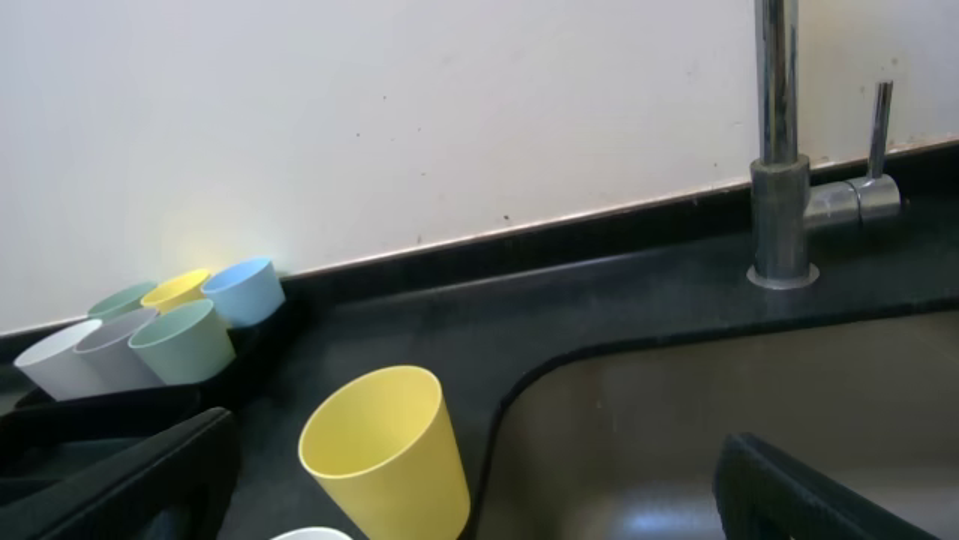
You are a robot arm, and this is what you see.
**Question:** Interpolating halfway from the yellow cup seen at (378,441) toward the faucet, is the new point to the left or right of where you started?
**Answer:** right

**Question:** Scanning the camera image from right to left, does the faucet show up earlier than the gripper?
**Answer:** yes

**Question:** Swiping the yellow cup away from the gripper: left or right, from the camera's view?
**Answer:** left

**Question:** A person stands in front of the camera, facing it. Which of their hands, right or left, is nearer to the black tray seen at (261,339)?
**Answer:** right

